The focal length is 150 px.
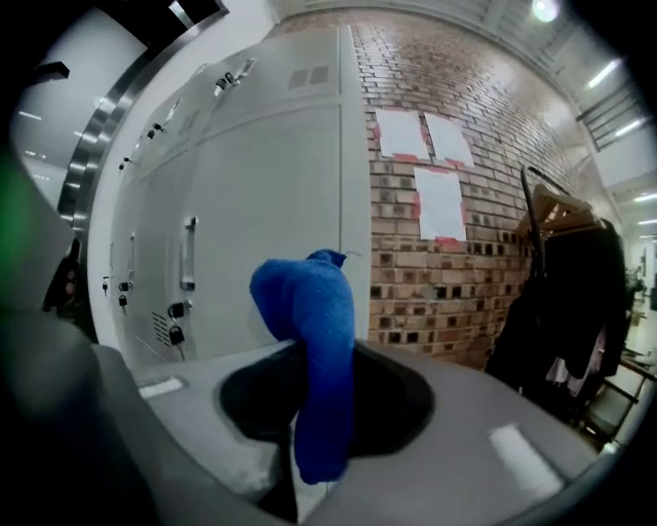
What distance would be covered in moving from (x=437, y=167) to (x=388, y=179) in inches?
9.49

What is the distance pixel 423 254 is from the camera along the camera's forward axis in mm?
532

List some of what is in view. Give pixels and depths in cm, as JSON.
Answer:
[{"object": "cloth", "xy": [313, 349], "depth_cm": 8.6}, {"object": "brick wall", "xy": [462, 236], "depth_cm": 51.0}, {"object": "door", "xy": [267, 226], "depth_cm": 16.8}]

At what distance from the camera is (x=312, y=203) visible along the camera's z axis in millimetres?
160

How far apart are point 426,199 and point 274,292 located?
2.142ft

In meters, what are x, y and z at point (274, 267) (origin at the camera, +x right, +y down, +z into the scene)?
(-0.040, 0.004, 0.109)

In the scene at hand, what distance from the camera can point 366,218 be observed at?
152mm

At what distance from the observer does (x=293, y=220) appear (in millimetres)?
164

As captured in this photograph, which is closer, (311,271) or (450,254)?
(311,271)

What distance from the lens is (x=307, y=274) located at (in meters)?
0.101

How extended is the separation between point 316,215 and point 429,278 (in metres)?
0.551

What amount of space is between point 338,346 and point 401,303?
53.9 cm

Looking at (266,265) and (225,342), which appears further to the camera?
(225,342)

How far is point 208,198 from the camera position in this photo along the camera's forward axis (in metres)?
0.182

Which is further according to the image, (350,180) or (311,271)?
(350,180)

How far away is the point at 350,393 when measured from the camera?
80 millimetres

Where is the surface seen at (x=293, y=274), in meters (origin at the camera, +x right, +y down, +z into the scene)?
(-0.025, 0.009, 0.104)

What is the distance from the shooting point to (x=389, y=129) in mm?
547
